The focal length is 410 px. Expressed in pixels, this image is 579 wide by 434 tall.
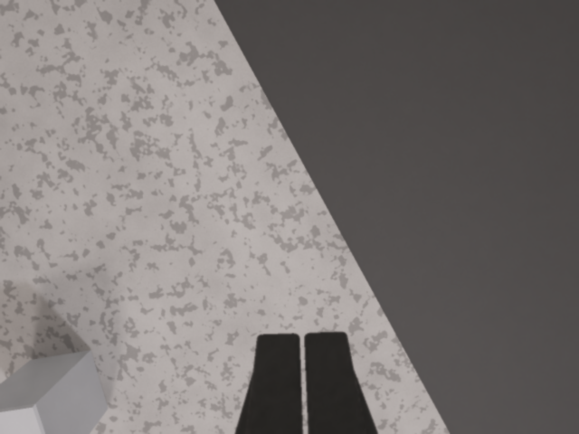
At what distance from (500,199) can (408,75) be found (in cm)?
9.0

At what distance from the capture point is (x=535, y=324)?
0.823 feet

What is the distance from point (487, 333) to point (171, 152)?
0.729 ft

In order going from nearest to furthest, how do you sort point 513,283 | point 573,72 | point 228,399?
point 573,72 < point 513,283 < point 228,399

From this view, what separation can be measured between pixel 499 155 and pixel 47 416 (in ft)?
0.943

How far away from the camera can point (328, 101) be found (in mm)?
232

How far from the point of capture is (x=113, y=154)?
242 millimetres

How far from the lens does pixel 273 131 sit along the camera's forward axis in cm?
23.6

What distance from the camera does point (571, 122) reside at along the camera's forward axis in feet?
0.750

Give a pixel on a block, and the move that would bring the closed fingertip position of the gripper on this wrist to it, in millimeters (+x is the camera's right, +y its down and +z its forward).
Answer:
(52, 396), offset (-133, 70, 134)

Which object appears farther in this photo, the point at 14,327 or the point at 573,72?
the point at 14,327

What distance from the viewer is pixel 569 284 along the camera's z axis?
0.245 meters

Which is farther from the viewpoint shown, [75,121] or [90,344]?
[90,344]

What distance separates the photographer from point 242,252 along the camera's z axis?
0.819 ft

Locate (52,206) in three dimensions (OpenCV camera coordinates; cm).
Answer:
(-14.5, -0.6, 24.9)

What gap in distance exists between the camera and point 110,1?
226 mm

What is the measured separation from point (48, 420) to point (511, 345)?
10.68 inches

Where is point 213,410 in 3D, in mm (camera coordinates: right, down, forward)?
(-50, 129, 270)
